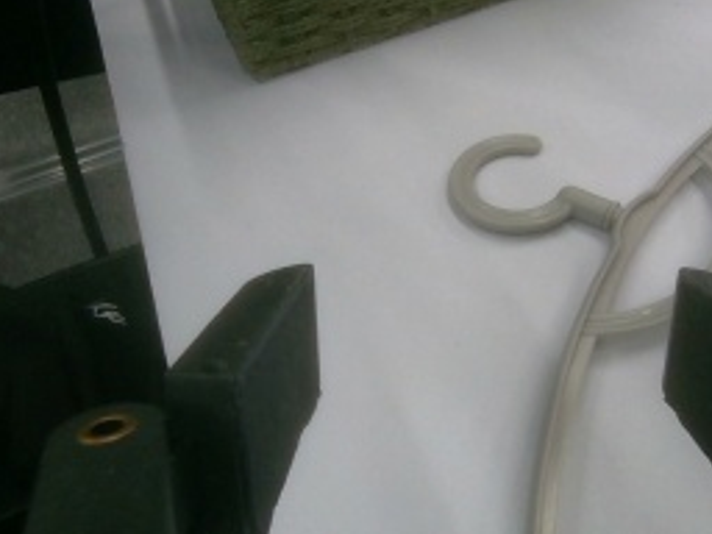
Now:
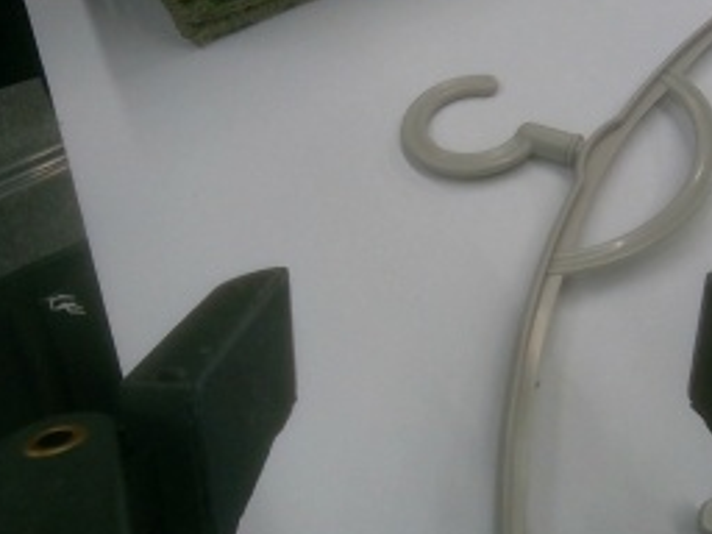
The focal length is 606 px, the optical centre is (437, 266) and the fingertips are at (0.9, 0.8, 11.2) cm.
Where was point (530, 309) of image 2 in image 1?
[565, 365]
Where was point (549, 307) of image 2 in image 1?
[582, 365]
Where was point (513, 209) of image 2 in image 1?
[551, 268]
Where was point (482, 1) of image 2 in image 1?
[529, 63]
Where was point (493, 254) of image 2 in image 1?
[531, 310]
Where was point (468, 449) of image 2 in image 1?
[499, 492]
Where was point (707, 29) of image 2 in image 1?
out of view
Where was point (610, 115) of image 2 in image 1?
[647, 185]
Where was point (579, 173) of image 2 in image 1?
[616, 239]
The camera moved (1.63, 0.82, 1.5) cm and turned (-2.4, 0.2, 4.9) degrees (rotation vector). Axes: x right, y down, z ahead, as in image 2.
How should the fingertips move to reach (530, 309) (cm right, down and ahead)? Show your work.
In image 1: (565, 365)
Lens distortion: small
Without the rotation = (565, 365) rotated by (2.4, -0.2, -4.9) degrees = (569, 328)
Shift in x = 569 − 530 = 39 px
Pixels from centre = 569 − 437 = 132 px
Depth = (focal length × move right − pixels from centre × move ahead) / shift = (606 × 1.63 − 132 × 1.5) / 39 = (987.78 − 198) / 39 = 789.78 / 39 = 20.3 cm
Right of the camera = (x − centre x) × depth / focal length = (530 − 437) × 20.3 / 606 = 3.1 cm
Down from the camera = (y − centre y) × depth / focal length = (309 − 266) × 20.3 / 606 = 1.4 cm
From the fingertips = (right, down, depth) − fingertips = (3.1, 1.4, 20.3) − (0.9, 0.8, 11.2) = (2.2, 0.6, 9.1) cm
Is that point where the fingertips would close? no
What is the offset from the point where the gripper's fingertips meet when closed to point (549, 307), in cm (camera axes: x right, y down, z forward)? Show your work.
In image 1: (582, 365)
Lens distortion: small
Without the rotation = (582, 365) rotated by (2.4, -0.2, -4.9) degrees = (586, 327)
Shift in x = 586 − 549 = 37 px
Pixels from centre = 586 − 437 = 149 px
Depth = (focal length × move right − pixels from centre × move ahead) / shift = (606 × 1.63 − 149 × 1.5) / 37 = (987.78 − 223.5) / 37 = 764.28 / 37 = 20.7 cm
Right of the camera = (x − centre x) × depth / focal length = (549 − 437) × 20.7 / 606 = 3.8 cm
Down from the camera = (y − centre y) × depth / focal length = (307 − 266) × 20.7 / 606 = 1.4 cm
From the fingertips = (right, down, depth) − fingertips = (3.8, 1.4, 20.7) − (0.9, 0.8, 11.2) = (2.9, 0.6, 9.5) cm
Is that point where the fingertips would close? no
